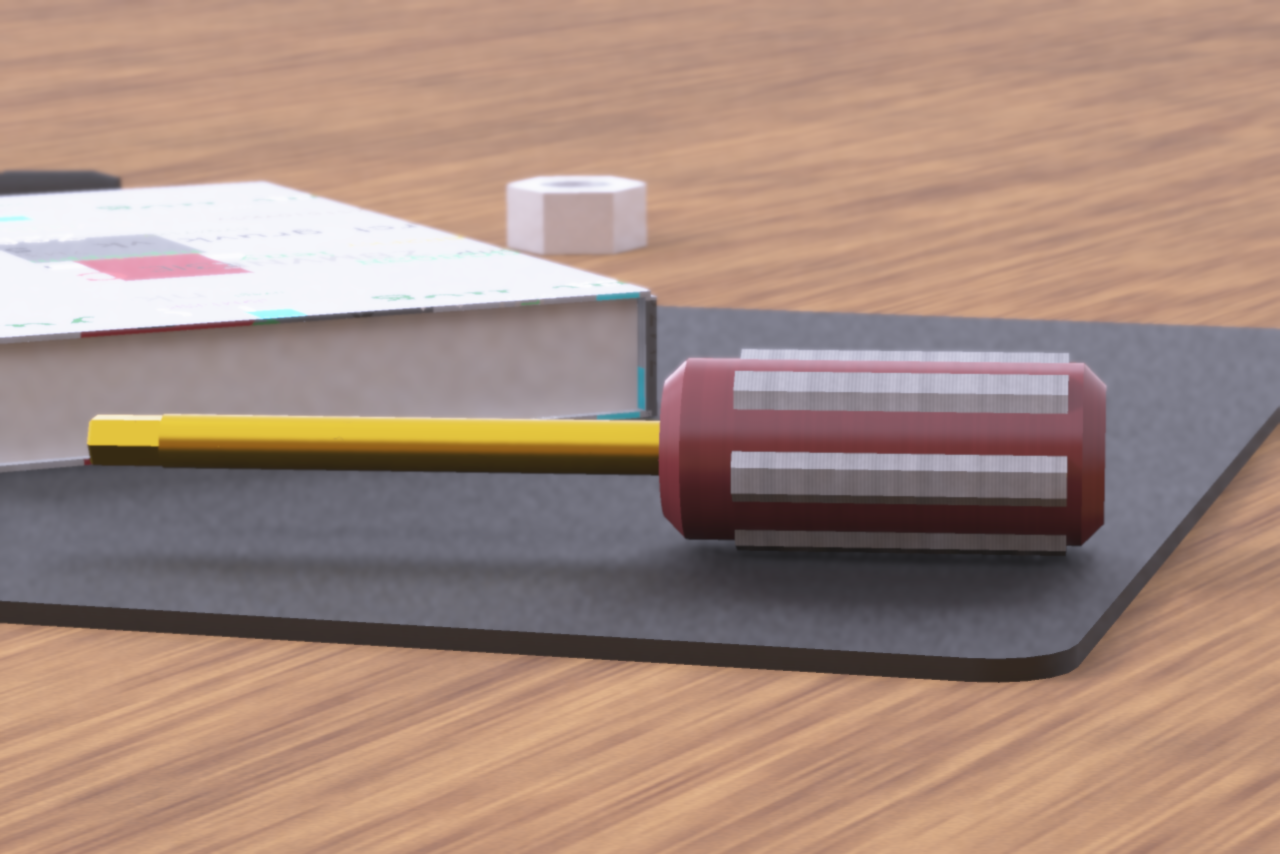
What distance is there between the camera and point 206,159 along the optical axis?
1.085m

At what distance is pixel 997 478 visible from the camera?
557 millimetres

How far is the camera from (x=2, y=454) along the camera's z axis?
63.4cm

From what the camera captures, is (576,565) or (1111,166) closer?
(576,565)

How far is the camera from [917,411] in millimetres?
560

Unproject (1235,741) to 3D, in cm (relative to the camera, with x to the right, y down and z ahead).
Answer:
(6.7, 3.5, 48.0)

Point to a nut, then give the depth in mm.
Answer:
[576,216], 895 mm

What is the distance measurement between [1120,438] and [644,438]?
0.113 meters

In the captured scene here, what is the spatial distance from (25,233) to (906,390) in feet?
0.786

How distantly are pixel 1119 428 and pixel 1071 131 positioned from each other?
1.596ft

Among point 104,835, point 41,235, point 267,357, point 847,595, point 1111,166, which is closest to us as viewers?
point 104,835

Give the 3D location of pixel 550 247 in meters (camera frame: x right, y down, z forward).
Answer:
(-0.019, -0.038, 0.896)

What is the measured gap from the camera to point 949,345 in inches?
29.59

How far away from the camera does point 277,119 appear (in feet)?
3.891

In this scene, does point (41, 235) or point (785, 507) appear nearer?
point (785, 507)

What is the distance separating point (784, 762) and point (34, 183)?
0.525 meters

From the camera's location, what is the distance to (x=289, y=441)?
1.892ft

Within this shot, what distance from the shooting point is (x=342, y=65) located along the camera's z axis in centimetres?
135.7
